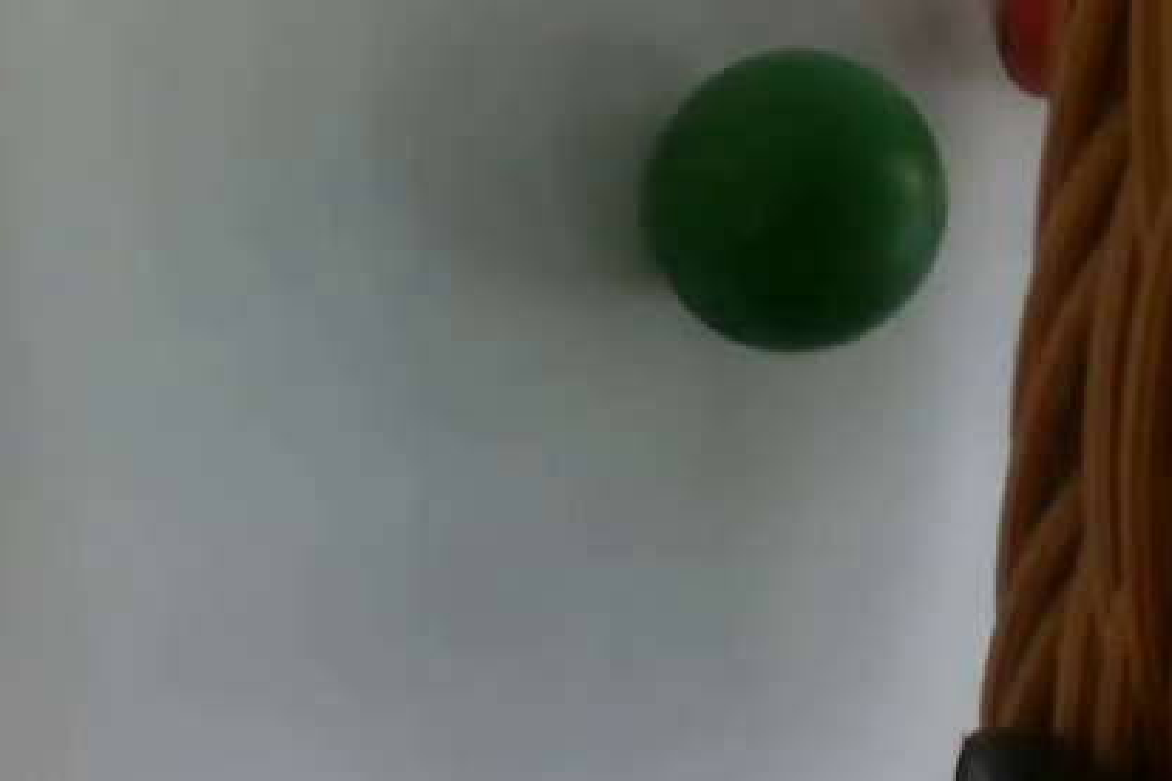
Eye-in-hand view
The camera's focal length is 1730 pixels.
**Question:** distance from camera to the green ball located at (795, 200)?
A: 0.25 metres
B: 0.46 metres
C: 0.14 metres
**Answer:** A

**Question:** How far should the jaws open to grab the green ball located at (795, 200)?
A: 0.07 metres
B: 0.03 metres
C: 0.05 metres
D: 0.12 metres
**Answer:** C

